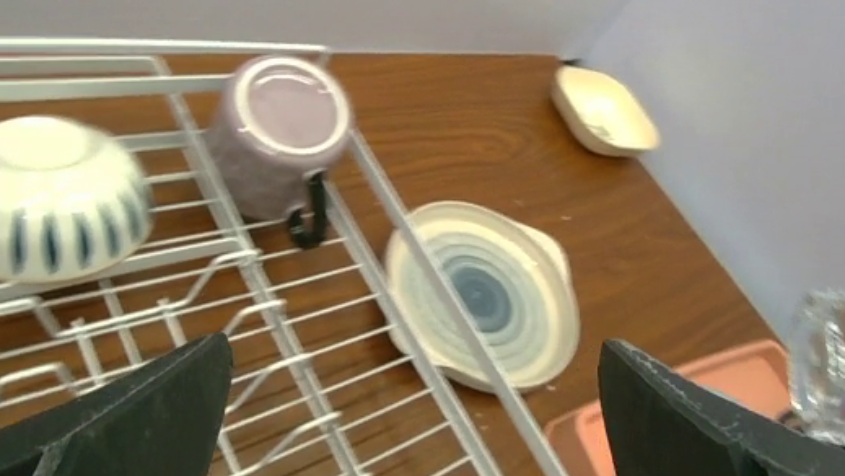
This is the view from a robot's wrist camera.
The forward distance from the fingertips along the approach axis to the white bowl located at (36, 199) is 6.0 in.
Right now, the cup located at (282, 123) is 11.3 in from the gripper tips.
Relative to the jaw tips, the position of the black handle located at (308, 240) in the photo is higher.
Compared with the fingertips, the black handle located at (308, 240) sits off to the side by 3.4 in left.
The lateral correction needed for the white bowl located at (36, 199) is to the left.
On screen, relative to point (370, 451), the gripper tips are higher.
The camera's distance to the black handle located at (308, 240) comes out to 17.3 in.
